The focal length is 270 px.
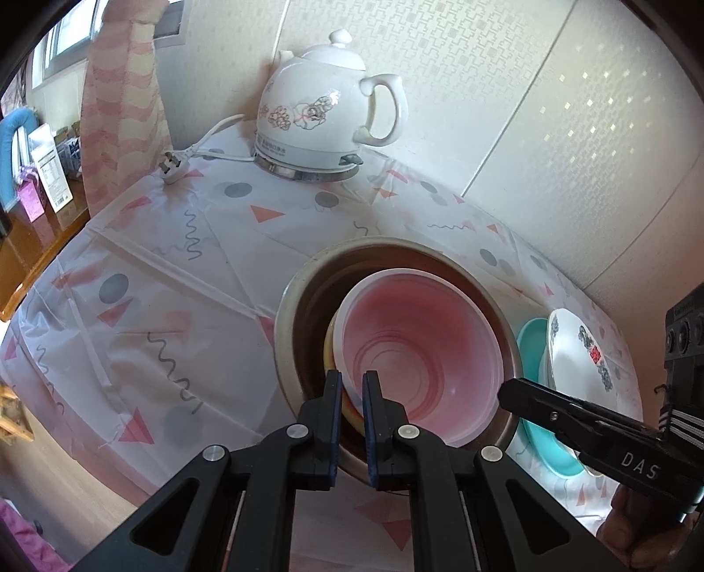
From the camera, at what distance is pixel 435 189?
1.297 ft

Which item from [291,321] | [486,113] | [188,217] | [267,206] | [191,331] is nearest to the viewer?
[291,321]

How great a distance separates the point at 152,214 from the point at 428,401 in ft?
1.01

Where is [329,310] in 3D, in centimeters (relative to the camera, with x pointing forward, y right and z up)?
(17.4, -1.3, -0.2)

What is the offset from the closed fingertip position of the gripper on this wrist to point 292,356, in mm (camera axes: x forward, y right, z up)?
(0, -28, 11)

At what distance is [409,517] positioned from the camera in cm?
14.0

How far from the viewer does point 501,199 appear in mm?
402

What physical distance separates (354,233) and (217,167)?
0.20 meters

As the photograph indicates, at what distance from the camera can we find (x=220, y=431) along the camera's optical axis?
140 millimetres

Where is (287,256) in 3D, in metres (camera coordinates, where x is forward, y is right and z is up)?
(0.230, -0.054, 0.045)

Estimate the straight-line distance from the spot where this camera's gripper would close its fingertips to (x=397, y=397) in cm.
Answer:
6.2

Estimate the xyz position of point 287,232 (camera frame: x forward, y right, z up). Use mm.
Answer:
(245, -60, 72)

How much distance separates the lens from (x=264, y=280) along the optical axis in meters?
0.21

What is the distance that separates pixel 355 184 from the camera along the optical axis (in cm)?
32.9

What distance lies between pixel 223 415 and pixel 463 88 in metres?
0.48

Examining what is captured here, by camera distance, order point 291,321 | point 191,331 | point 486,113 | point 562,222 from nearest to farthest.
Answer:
point 291,321
point 191,331
point 486,113
point 562,222

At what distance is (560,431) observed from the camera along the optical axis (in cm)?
9.6

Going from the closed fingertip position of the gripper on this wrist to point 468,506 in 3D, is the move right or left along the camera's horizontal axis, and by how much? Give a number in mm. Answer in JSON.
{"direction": "right", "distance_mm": 37}

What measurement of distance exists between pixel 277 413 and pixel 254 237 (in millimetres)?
156

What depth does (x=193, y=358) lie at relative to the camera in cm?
15.9

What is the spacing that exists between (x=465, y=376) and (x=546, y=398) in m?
0.07

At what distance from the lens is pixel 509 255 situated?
1.182ft

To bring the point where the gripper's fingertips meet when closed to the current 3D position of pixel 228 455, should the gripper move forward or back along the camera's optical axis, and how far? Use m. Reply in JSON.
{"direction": "back", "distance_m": 0.064}

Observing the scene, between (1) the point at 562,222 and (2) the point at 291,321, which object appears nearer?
(2) the point at 291,321

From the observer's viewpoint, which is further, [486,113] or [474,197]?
[474,197]

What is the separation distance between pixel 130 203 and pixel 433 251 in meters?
0.32

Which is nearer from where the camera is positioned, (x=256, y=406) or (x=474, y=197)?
(x=256, y=406)
